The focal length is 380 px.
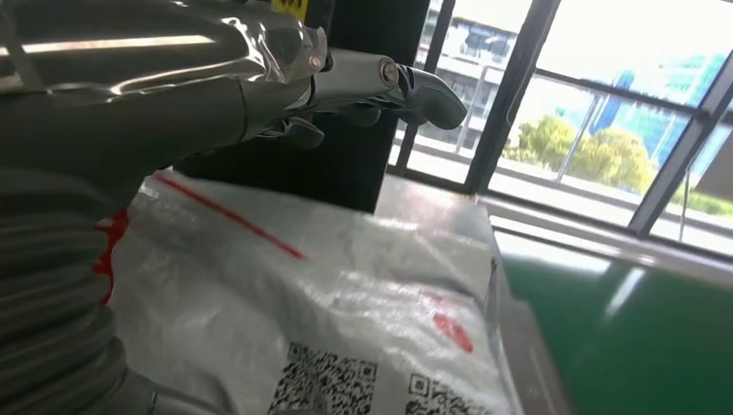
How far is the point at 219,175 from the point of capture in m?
0.276

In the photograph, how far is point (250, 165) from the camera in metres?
0.270
